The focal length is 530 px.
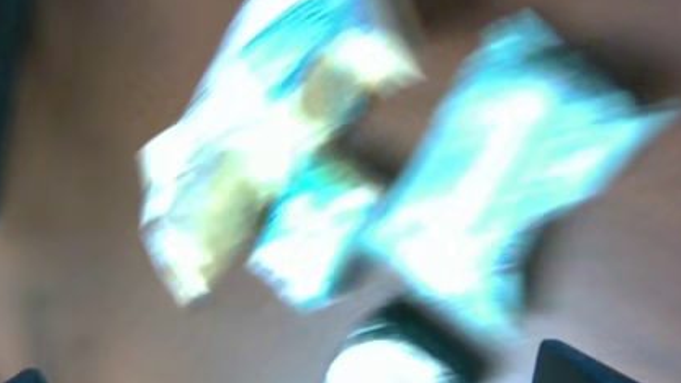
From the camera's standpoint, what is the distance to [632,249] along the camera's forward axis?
0.745 feet

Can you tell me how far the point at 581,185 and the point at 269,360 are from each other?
0.724 ft

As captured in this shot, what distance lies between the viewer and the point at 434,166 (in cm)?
24.5

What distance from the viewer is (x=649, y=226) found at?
0.224m

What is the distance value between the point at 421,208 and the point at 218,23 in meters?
0.192

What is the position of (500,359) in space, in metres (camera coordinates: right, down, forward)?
(0.074, 0.079, 0.258)

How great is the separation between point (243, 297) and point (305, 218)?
10.6 centimetres

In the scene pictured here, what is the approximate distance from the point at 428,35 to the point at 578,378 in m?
0.215

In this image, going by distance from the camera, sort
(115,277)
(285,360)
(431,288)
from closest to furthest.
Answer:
(431,288)
(285,360)
(115,277)

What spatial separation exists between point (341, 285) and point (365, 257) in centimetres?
2.0

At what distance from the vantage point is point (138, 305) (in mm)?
418

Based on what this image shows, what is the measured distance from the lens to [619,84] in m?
0.226

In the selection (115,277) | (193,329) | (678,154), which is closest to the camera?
(678,154)

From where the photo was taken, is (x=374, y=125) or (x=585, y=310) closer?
(x=585, y=310)

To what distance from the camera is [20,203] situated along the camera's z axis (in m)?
0.530

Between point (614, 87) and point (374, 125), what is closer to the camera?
point (614, 87)

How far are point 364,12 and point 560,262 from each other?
13.6 cm

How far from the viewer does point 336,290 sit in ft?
0.958

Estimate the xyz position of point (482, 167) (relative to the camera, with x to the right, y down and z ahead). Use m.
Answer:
(0.057, -0.010, 0.226)

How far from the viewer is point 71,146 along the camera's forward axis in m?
0.463

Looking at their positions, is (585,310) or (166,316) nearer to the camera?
(585,310)

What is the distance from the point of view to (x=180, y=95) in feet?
1.216

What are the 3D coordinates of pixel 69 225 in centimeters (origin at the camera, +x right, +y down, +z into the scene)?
(-25.6, 3.1, 47.4)
